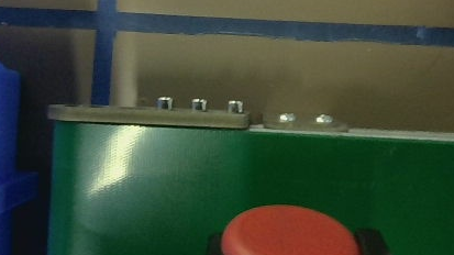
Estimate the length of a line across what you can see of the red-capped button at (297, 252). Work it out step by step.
Physical size ≈ 3.7 cm
Edge pixels: (223, 252), (358, 252)
Size in pixels = 358 - 223 = 135 px
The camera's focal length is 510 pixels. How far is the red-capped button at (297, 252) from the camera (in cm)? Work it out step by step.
Depth = focal length · physical size / size in pixels = 510 · 3.7 / 135 = 14.0 cm
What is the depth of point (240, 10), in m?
0.266
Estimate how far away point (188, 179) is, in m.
0.199
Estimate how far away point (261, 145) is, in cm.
19.9
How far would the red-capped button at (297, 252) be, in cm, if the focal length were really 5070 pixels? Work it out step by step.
Depth = focal length · physical size / size in pixels = 5070 · 3.7 / 135 = 139.0 cm
